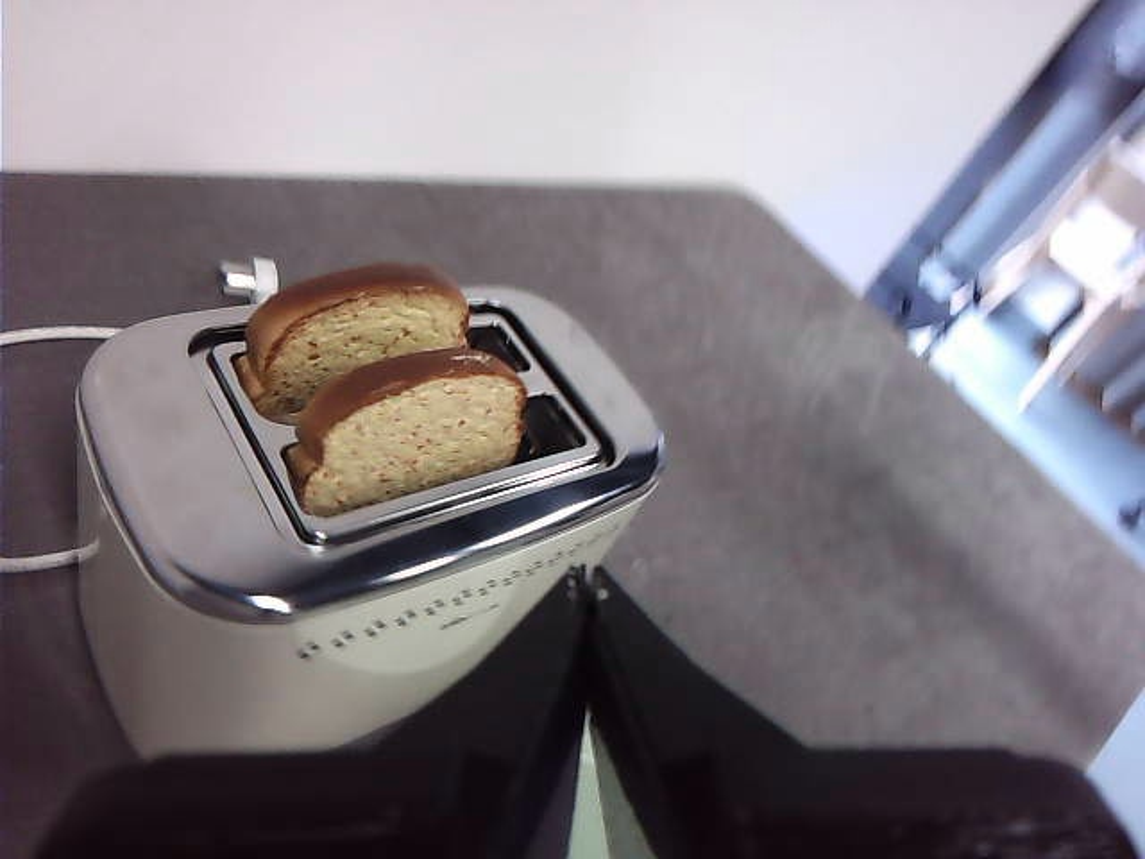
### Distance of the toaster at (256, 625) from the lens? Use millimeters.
290 millimeters or so.

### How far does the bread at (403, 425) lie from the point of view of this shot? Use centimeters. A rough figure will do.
Depth: 33 centimeters.

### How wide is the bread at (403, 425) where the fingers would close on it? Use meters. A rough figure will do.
About 0.06 meters, judging by the image.

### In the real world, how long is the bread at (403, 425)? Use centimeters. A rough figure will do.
I make the bread at (403, 425) about 10 centimeters.

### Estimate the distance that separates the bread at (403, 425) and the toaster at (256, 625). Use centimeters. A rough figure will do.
About 9 centimeters.

